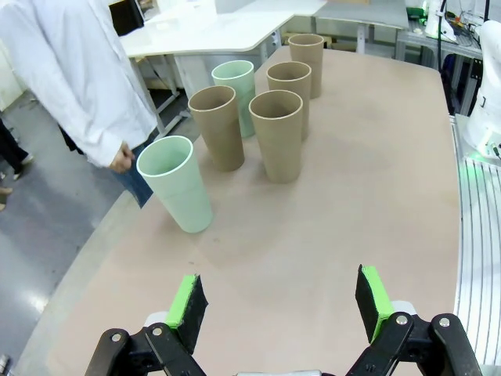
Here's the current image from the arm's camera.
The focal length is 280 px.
Query: Longest visible extent of the brown cup located at (216,132)? Round it. Reply in plain English.
Result: Probably 17 centimeters.
Query: Do you know how wide the mint green cup located at (186,200) is? Round it. Reply in plain English.
Result: Probably around 7 centimeters.
Query: Does the brown cup located at (216,132) surpass 10 centimeters in width? Write 1 for yes and 0 for no.
Result: 0
Query: What is the distance between the camera and the brown cup located at (216,132)? Round it. Reply in plain English.
Result: Its depth is about 50 centimeters.
